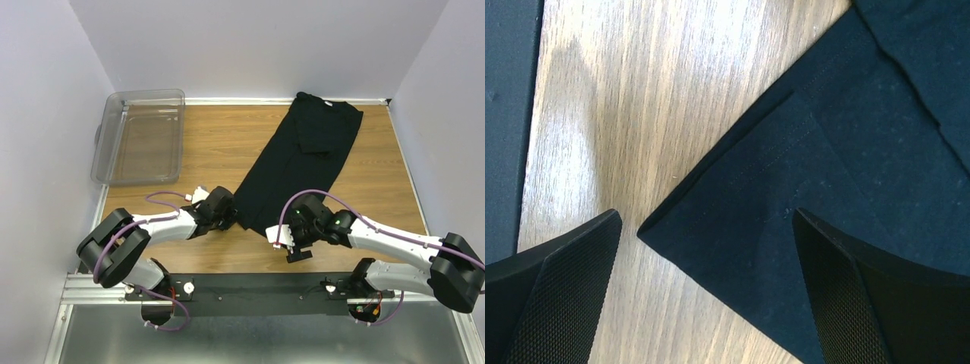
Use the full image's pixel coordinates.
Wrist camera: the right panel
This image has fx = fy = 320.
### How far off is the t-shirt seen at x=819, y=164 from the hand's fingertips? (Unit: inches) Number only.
3.0

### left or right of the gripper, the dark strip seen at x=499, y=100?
left

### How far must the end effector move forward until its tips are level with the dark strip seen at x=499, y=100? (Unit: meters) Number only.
0.035

